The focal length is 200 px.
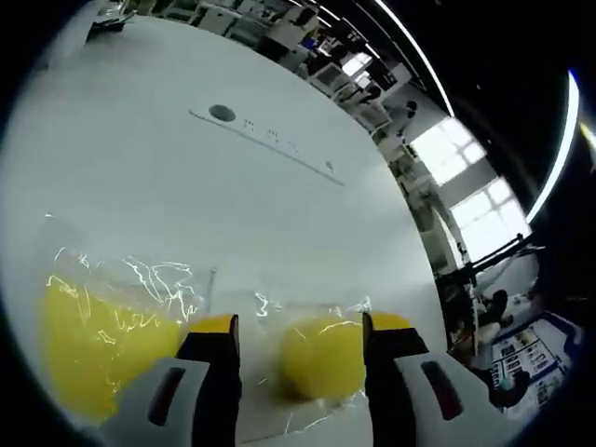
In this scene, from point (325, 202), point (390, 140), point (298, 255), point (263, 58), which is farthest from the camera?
point (390, 140)

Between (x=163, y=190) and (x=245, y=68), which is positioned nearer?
(x=163, y=190)

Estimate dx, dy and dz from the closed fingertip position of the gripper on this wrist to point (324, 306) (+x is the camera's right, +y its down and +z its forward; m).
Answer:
(0.027, 0.037, 0.070)

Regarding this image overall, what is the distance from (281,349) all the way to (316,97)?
752mm

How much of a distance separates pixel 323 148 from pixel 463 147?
17.509 feet

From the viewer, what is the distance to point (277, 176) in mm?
247

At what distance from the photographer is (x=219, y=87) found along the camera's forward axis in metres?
0.261

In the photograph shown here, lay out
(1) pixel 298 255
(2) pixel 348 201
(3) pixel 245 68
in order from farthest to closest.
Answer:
(3) pixel 245 68, (2) pixel 348 201, (1) pixel 298 255

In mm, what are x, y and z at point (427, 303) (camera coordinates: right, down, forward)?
(331, 207, 409)

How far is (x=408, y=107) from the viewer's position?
2511 mm

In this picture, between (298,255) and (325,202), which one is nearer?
(298,255)

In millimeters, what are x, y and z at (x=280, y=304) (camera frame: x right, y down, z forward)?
(-18, 72, 163)

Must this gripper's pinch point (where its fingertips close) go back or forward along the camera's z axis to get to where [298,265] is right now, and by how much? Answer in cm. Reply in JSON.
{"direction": "forward", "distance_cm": 7.5}

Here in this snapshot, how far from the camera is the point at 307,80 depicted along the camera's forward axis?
186.2 cm

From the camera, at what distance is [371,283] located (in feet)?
0.892

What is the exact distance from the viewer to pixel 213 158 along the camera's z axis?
0.189 meters

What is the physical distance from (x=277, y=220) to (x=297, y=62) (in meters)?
2.781

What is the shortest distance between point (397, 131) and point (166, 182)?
375.1cm

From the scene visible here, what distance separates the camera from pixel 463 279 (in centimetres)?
61.4

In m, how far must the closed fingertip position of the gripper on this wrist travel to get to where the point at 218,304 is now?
0.060

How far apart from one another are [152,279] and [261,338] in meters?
0.094

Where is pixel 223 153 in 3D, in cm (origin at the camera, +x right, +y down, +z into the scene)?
(-8.9, -8.1, 20.3)

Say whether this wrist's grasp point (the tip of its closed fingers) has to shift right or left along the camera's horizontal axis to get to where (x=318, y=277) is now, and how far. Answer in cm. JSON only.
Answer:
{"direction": "right", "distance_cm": 2.1}

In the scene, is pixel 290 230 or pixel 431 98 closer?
pixel 290 230

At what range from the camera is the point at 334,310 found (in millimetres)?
201

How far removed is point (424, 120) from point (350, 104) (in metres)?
3.406

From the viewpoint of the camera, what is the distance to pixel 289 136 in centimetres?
32.0
